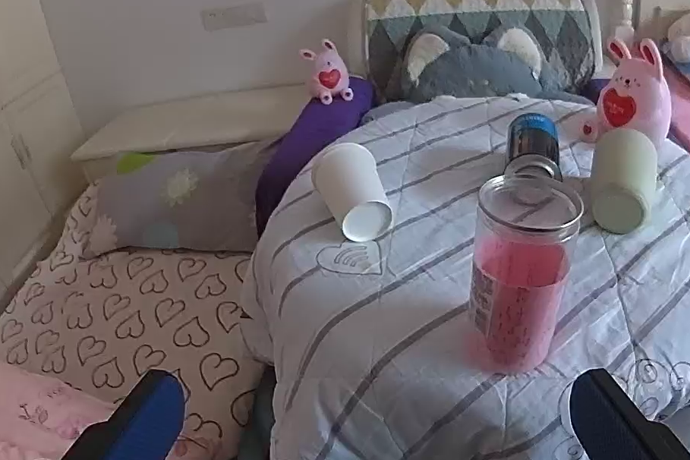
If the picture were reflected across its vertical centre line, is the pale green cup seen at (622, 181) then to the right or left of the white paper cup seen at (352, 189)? left
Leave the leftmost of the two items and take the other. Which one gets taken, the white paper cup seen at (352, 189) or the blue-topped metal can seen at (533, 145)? the blue-topped metal can
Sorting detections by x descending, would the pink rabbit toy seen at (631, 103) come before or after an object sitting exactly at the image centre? before
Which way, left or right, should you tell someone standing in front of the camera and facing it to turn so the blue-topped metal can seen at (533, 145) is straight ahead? left
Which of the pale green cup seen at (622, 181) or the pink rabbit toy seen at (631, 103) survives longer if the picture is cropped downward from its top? the pale green cup
